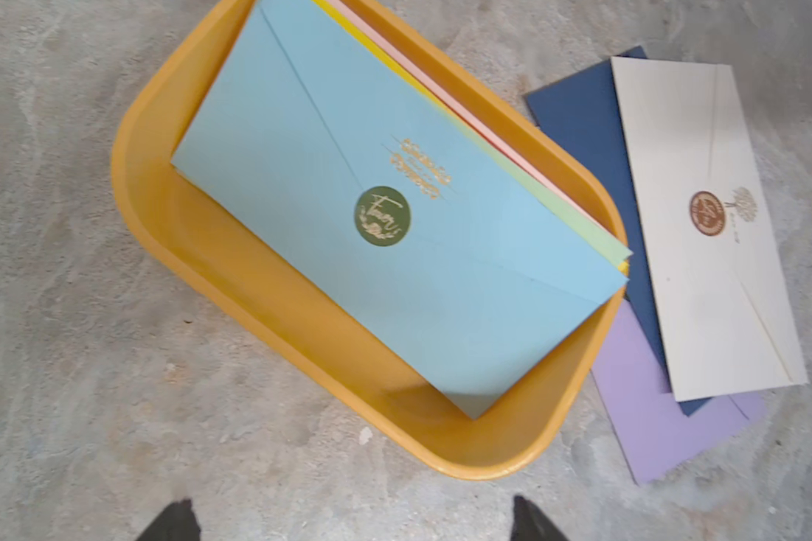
If a plan requires the round brown seal located at (x=706, y=209) to be left of the gripper in the camera view, is that requirement met?
No.
If a cursor that belongs on the navy envelope located at (x=574, y=108) sat on the green seal located at (x=382, y=206) instead, which way would it be off, right or left?
Left.
If the navy envelope located at (x=574, y=108) and the green seal located at (x=382, y=206) traded places, would the navy envelope located at (x=574, y=108) end up to the right or left of the green seal located at (x=382, y=206)?
Left.
